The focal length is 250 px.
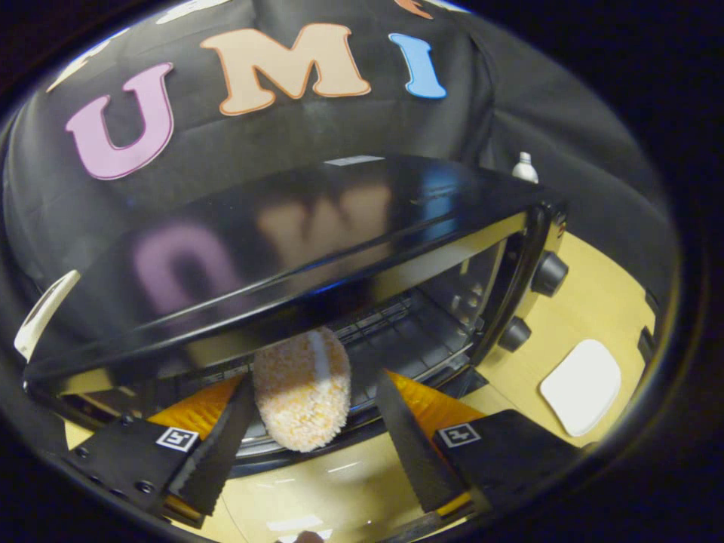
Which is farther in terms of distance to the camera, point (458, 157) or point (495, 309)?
point (458, 157)

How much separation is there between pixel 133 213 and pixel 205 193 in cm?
18.7

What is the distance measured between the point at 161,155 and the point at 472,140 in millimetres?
874

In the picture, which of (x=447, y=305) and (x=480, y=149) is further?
(x=480, y=149)

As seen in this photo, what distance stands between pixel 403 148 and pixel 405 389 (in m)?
0.634

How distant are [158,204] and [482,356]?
62.4 cm

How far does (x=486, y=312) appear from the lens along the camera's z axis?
6.76 inches

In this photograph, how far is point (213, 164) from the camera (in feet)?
1.296

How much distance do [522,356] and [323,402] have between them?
0.231 m

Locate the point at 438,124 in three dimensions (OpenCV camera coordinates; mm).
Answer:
(241, -477, 564)

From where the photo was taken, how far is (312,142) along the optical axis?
0.465 metres

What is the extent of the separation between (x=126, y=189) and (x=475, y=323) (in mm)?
653

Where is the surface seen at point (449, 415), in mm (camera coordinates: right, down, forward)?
(43, 72, 89)

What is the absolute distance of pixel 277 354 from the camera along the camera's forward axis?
129 millimetres

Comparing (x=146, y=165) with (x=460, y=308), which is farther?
(x=146, y=165)

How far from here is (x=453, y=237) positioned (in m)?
0.086

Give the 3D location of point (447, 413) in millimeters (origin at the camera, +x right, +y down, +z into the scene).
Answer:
(42, 72, 90)

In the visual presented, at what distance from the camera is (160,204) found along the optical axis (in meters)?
0.381

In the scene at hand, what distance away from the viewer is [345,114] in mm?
452

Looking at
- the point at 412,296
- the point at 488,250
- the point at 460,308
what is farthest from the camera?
the point at 412,296

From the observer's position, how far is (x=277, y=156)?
0.449 meters

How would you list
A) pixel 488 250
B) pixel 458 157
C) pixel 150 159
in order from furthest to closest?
pixel 458 157
pixel 150 159
pixel 488 250

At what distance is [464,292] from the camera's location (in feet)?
0.612
